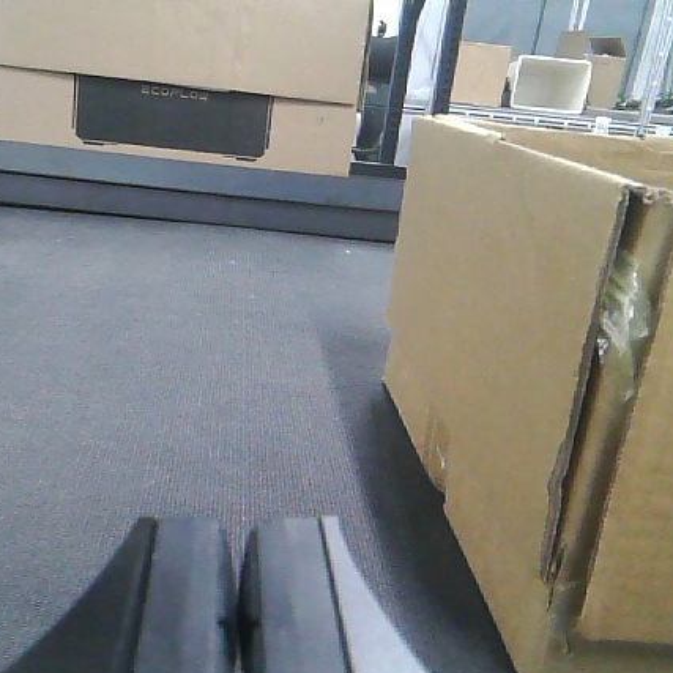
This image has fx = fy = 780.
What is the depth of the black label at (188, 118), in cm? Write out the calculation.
Real span ≈ 23.1 cm
Endpoints: (75, 107), (268, 127)
Span in the image = √((268 - 75)² + (127 - 107)²) = 194 px
Distance = focal length · real span / span in the image = 780 · 23.1 / 194 = 92.9 cm
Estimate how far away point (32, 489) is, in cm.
38.7
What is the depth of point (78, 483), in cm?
39.5
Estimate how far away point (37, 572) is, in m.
0.329
